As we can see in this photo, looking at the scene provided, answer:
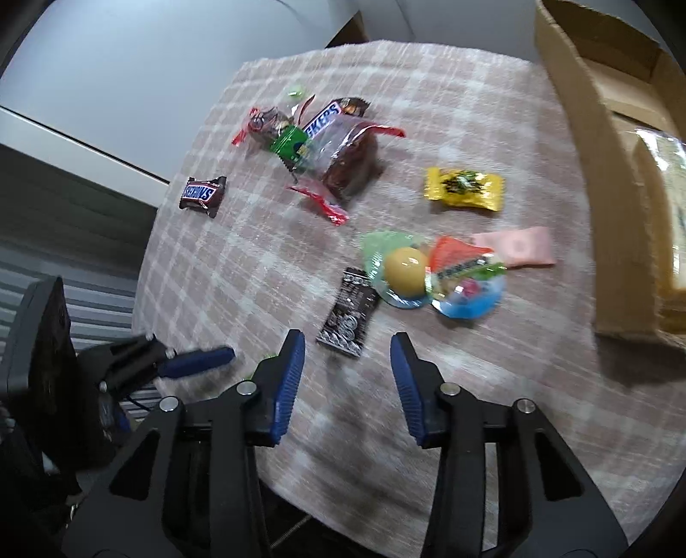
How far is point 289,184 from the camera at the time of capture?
204mm

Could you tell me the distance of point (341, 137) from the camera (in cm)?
14.9

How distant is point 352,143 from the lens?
0.482 feet

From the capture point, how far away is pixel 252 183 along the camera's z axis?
22.3cm

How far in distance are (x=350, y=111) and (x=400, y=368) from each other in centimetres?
17.9

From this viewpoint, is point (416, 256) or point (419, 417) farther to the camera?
point (416, 256)

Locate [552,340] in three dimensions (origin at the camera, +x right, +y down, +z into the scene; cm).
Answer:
(11.4, 3.8, 10.8)

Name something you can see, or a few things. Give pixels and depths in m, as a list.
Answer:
- black candy packet [349, 312]: 0.155 m
- yellow ball candy [405, 268]: 0.136 m
- yellow packet [464, 189]: 0.135 m
- pink packet [518, 244]: 0.123 m
- blue-rimmed jelly cup [467, 292]: 0.118 m

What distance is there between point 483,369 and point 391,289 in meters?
0.070

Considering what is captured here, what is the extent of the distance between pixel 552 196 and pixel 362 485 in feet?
0.717

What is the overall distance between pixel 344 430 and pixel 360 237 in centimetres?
12.4

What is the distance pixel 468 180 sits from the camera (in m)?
0.135

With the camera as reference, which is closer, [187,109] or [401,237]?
[401,237]

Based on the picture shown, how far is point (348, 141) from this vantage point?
0.482ft

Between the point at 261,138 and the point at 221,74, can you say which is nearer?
the point at 261,138

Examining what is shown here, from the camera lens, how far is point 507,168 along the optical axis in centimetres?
13.4

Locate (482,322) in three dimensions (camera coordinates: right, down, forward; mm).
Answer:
(75, 28, 128)

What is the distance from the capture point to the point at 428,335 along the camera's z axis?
139 millimetres
